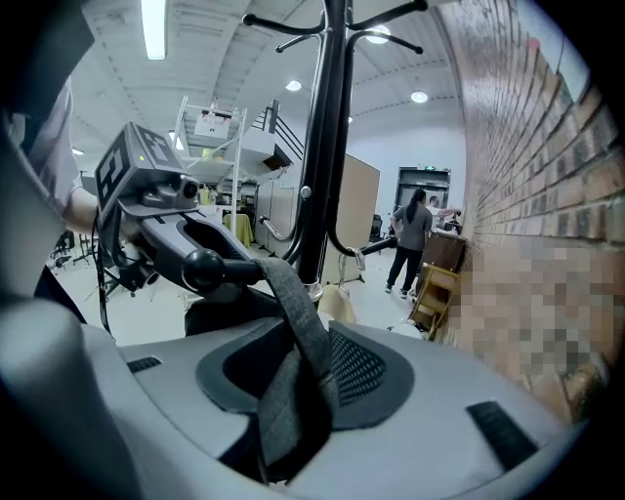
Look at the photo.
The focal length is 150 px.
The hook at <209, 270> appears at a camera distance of 6.9 cm.
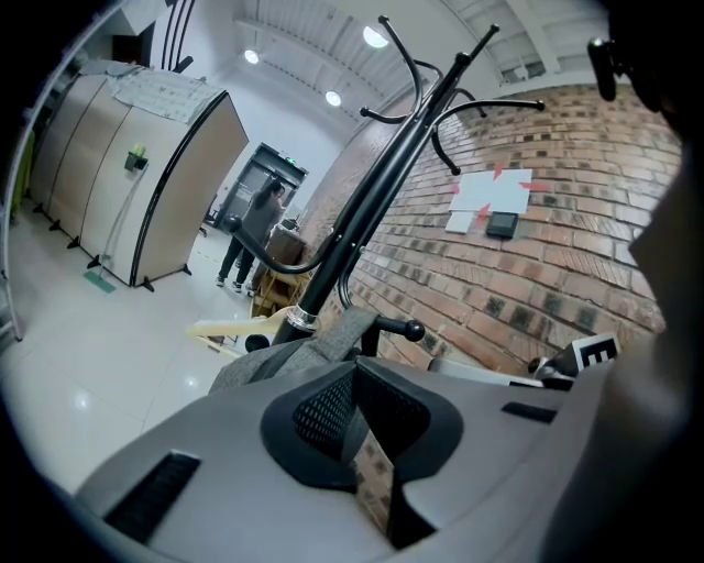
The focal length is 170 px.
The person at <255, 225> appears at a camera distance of 174.8 cm.
